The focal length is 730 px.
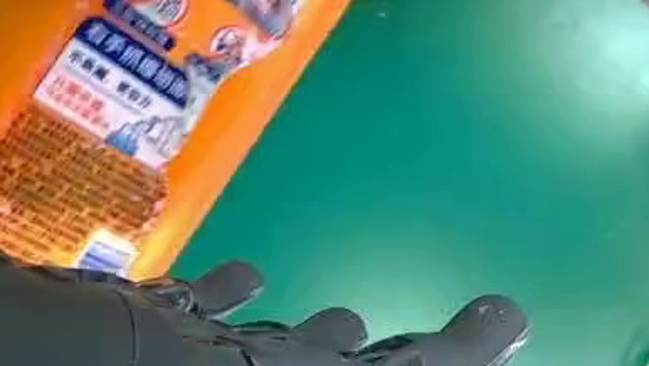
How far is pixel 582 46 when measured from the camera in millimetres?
422

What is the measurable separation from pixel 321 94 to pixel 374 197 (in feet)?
0.25

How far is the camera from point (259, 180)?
32.8cm

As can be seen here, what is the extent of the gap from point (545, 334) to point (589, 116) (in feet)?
0.69

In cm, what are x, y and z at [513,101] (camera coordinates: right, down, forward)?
(10.8, -4.7, 41.0)

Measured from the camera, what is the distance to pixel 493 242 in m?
0.47

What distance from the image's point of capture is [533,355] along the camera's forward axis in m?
0.60

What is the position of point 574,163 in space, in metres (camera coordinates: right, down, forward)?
(0.169, -0.013, 0.483)

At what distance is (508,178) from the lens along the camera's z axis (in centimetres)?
44.6

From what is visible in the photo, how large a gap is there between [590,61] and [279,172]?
22.0 centimetres

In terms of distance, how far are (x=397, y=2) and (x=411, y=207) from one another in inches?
4.91

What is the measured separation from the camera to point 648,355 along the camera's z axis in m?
0.76

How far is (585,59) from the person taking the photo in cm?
43.0

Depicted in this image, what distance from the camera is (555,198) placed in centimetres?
49.3

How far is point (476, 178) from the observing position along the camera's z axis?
425 mm

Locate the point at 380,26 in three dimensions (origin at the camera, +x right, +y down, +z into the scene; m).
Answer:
(0.025, -0.071, 0.323)
